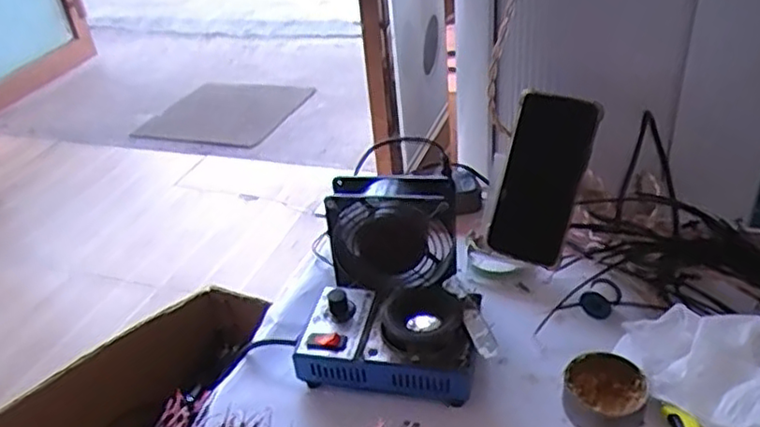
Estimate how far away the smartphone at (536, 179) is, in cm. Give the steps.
Edge pixels: (565, 95), (514, 260)
Physical span across the view ≈ 17.0 cm
Apparent span = √((565 − 514)² + (260 − 95)²) = 173 px
Focal length ≈ 660 px
Distance from the camera = focal length × physical span / apparent span = 660 × 17.0 / 173 = 64.9 cm
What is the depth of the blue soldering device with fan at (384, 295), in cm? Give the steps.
Edge pixels: (393, 176), (393, 394)
Physical span across the view ≈ 19.9 cm
Apparent span = 394 − 176 = 218 px
Distance from the camera = focal length × physical span / apparent span = 660 × 19.9 / 218 = 60.2 cm
